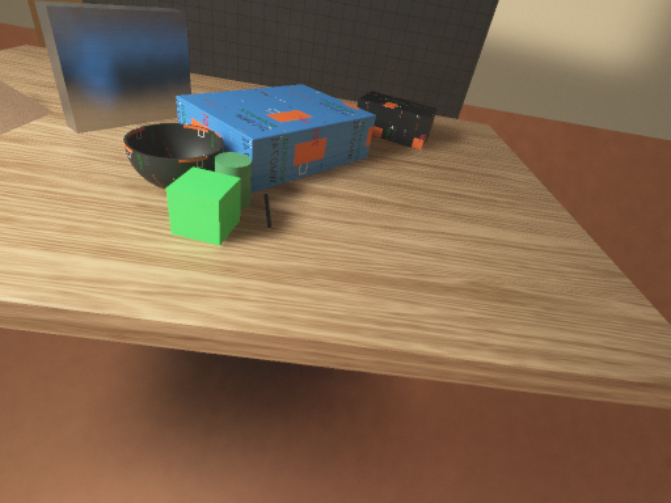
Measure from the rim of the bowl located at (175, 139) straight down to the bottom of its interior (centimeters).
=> 4.3
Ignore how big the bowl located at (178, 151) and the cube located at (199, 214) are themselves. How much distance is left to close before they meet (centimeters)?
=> 0.7
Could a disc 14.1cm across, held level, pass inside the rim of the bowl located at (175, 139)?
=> Nope
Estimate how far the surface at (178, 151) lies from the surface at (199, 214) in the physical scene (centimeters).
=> 13.2
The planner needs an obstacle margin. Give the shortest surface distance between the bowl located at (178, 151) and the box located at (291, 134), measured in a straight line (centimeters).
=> 0.5
